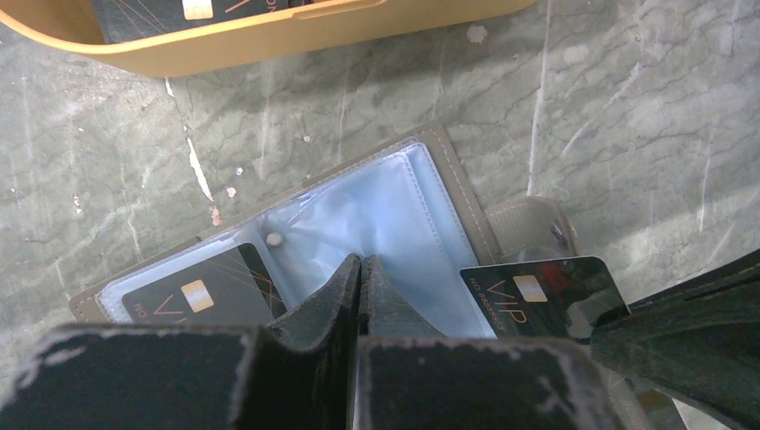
I need the distance between the fingertips and the grey card holder seen at (467, 192).
2.0 inches
I need the distance between the fingertips and the black VIP card seen at (548, 290).
2.6 inches
I need the distance between the fingertips and the yellow tray seen at (270, 46).
3.2 inches
